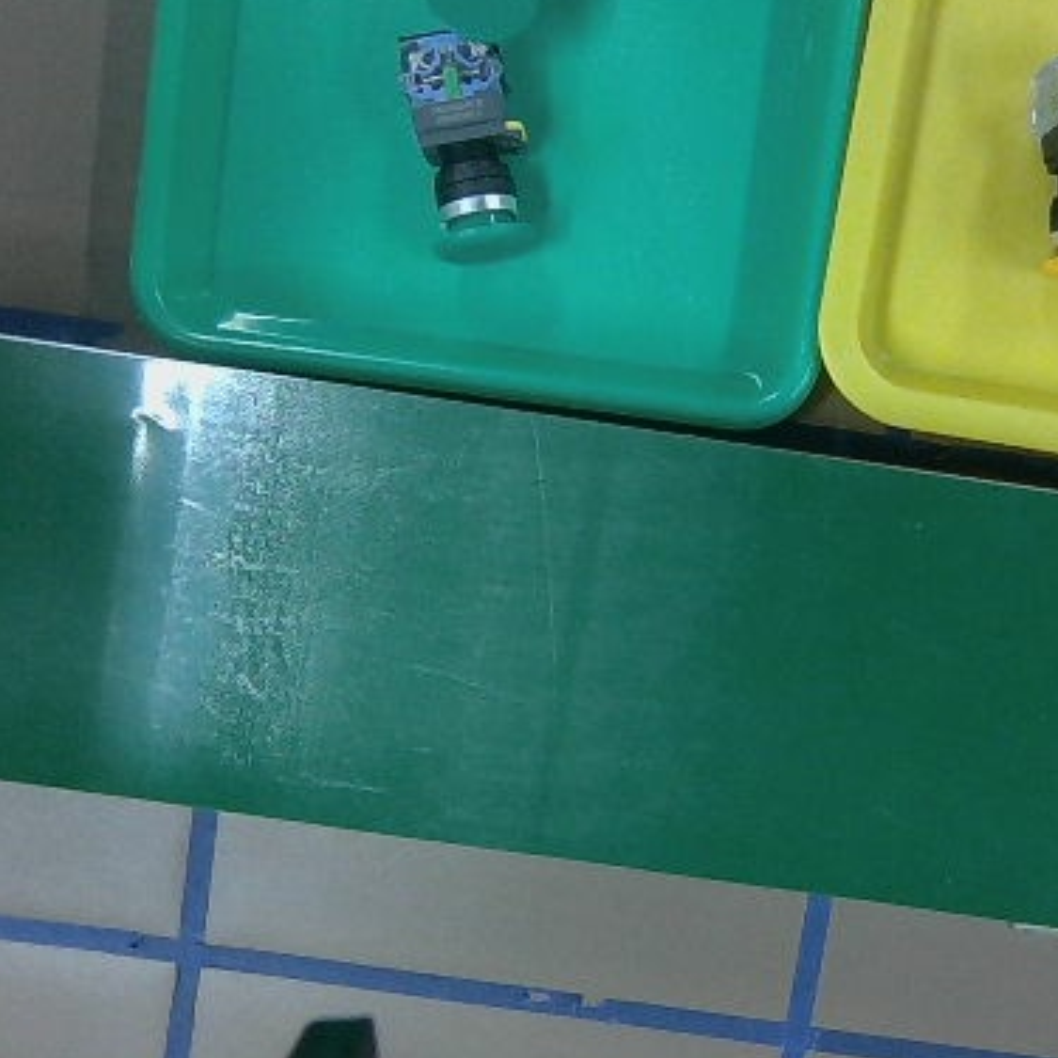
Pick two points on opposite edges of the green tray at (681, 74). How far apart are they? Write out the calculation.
Actual size ≈ 24.8 cm
Opposite edges: (154, 90), (838, 162)
Size in pixels = √((838 - 154)² + (162 - 90)²) = 688 px
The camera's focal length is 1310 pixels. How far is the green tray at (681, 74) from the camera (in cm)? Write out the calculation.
Depth = focal length × actual size / size in pixels = 1310 × 24.8 / 688 = 47.2 cm
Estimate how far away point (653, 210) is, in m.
0.501
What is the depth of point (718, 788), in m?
0.452
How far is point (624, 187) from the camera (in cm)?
50.0
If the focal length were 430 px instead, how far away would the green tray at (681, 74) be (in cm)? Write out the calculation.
Depth = focal length × actual size / size in pixels = 430 × 24.8 / 688 = 15.5 cm
